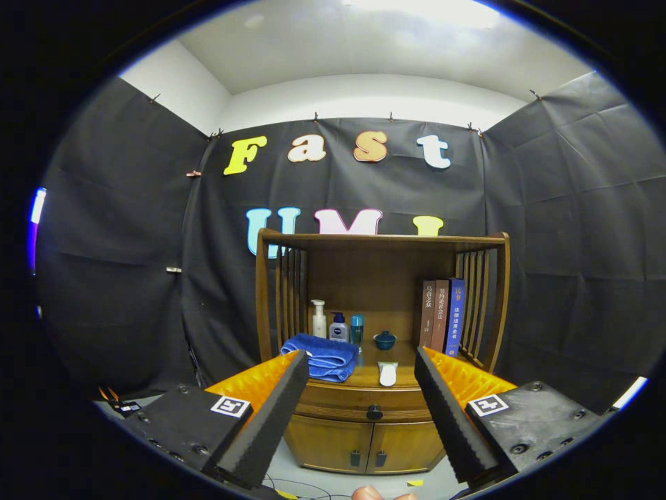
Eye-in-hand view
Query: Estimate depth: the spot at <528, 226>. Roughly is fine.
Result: It's 30 inches away.
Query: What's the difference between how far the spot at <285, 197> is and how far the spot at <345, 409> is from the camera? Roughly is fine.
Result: Depth difference is 33 inches.
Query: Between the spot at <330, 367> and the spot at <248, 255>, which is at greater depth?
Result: The spot at <248, 255>, by depth.
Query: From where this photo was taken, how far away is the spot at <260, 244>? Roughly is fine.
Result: I'd say 20 inches.
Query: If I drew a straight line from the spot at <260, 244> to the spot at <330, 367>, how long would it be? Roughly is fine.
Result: Close to 14 inches.
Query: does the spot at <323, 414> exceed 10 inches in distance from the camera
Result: Yep.
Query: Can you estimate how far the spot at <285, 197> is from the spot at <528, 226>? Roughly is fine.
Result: They're about 50 inches apart.
